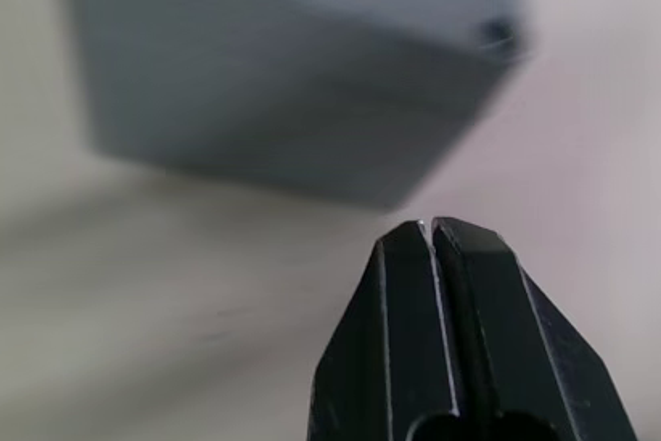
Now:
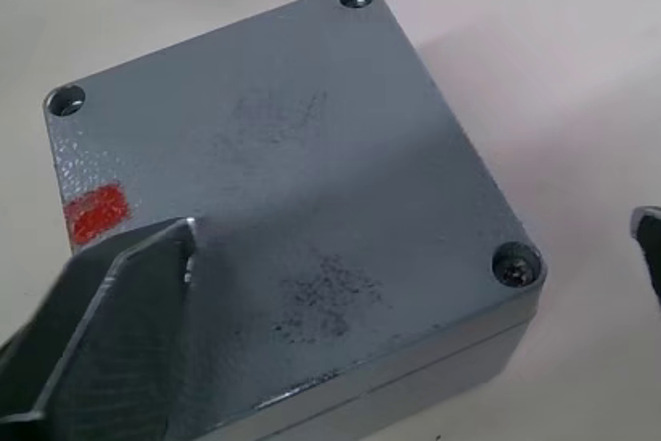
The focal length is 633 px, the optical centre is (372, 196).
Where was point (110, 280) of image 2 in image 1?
on the gripper
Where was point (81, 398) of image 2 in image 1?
on the gripper
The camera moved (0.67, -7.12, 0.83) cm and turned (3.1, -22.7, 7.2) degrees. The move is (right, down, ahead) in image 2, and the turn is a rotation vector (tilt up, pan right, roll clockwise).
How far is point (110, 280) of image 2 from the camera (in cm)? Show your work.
Match in image 1: it moves with the camera, so can't triangulate
Depth by eye ~ 7.1 cm
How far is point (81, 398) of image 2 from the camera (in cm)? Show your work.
Match in image 1: it moves with the camera, so can't triangulate
Depth by eye ~ 6.2 cm
